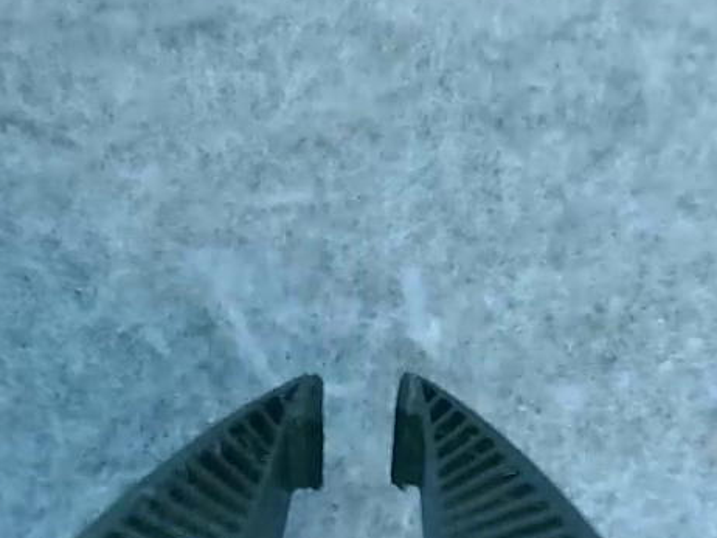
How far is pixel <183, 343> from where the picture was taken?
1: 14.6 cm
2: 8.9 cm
1
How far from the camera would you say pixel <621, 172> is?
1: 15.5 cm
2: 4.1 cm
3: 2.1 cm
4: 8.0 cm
1
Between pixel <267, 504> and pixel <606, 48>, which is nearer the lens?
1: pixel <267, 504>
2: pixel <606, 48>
1
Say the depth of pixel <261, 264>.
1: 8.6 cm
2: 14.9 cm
2
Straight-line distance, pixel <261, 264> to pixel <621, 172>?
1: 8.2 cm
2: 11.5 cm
1
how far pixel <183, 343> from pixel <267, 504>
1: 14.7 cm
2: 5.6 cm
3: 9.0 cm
2
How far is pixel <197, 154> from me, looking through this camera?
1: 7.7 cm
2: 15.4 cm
2
